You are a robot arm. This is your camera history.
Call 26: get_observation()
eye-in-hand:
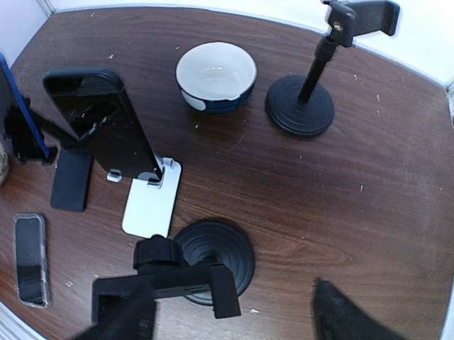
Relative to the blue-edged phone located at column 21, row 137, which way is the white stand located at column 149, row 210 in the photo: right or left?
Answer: right
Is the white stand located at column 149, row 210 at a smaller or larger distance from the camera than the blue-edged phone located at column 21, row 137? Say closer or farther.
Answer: farther
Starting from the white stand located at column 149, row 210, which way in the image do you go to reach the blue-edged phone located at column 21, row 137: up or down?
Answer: up
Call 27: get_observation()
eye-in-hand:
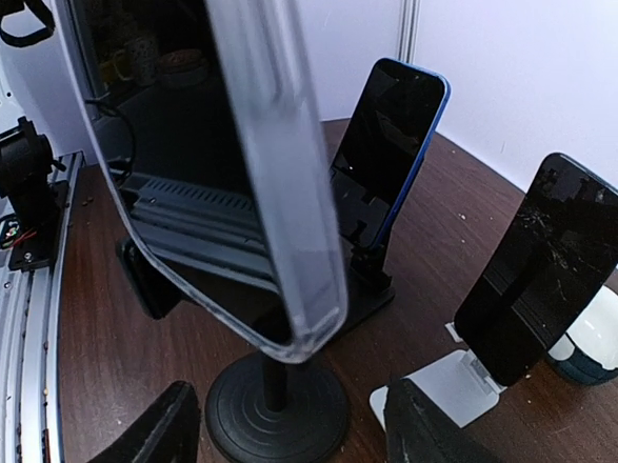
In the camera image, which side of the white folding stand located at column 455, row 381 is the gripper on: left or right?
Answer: left
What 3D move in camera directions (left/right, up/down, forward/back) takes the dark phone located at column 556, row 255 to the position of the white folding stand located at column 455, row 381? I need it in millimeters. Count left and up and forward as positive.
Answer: (5, -125, 102)
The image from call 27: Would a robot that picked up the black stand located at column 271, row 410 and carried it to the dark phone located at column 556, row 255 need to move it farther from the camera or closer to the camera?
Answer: closer
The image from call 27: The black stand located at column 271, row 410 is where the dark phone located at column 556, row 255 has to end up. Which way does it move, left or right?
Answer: left
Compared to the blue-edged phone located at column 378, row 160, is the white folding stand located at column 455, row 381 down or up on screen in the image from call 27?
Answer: down
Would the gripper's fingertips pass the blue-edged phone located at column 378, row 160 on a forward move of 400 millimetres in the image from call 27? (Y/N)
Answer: Y.
